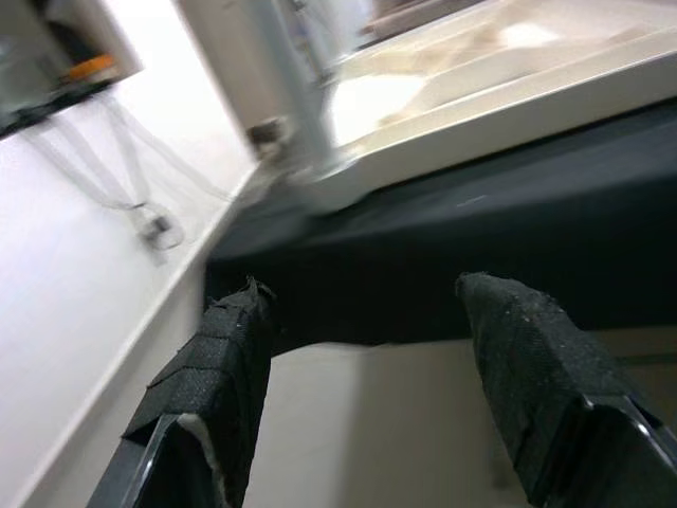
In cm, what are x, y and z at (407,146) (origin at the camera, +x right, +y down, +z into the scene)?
(4.5, -7.2, 29.0)

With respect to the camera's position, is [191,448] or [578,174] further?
[578,174]

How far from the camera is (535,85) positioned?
277mm

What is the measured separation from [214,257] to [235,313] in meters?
0.234

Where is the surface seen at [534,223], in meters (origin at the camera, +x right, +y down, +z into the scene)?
(0.102, -0.015, 0.224)

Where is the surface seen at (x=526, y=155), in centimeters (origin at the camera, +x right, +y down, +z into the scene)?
(11.7, -6.2, 27.0)

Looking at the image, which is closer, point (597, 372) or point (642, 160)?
point (597, 372)

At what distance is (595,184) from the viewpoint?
21.4 centimetres

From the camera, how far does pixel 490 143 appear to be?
281 millimetres

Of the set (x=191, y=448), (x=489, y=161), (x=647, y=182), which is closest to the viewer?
(x=191, y=448)

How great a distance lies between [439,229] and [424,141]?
0.241 feet

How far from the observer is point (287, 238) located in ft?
0.967

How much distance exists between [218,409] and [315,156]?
25.0cm

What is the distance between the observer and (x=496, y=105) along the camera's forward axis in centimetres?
27.6

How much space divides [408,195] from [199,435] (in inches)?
9.48

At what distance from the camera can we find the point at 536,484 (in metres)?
0.069

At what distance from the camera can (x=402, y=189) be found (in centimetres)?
29.3

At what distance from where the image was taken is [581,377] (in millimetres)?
63

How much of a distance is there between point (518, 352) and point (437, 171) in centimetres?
23.5

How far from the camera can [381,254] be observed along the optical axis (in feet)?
0.854

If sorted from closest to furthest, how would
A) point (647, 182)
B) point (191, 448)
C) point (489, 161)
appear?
point (191, 448), point (647, 182), point (489, 161)

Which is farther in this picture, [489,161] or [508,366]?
[489,161]

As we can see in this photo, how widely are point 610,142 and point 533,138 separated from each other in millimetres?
45
